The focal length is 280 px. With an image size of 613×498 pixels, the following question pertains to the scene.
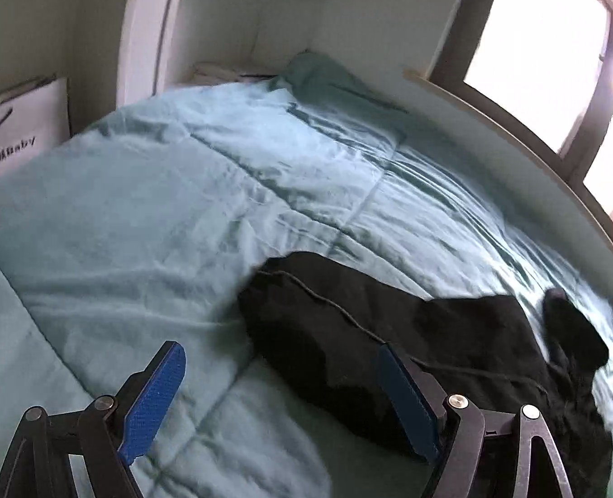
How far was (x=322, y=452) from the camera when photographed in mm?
170

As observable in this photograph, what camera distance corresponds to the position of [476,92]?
0.739 m

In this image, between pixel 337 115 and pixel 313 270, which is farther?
pixel 337 115

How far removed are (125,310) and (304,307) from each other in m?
0.146

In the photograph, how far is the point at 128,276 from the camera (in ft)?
0.668

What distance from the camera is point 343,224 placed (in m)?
0.361

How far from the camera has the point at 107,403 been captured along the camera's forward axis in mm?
60

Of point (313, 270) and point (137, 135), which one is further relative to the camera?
point (137, 135)

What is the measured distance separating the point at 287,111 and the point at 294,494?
72.6 centimetres

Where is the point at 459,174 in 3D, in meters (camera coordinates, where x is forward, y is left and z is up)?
(0.710, -0.445, 0.220)

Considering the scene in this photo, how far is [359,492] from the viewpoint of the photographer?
0.152 m

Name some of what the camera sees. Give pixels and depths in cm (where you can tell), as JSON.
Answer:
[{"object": "curved white bed rail", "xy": [515, 149]}, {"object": "jacket", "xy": [346, 347]}, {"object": "quilt", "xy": [154, 230], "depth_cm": 24.9}, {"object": "window", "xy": [560, 49]}]

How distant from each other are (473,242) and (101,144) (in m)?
0.641

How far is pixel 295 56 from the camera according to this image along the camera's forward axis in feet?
2.752

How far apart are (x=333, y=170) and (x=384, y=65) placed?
1.872 ft

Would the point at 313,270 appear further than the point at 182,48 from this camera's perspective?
No

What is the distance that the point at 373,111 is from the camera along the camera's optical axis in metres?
0.783

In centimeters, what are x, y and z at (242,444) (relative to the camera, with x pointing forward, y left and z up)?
(15.7, 4.2, -13.5)
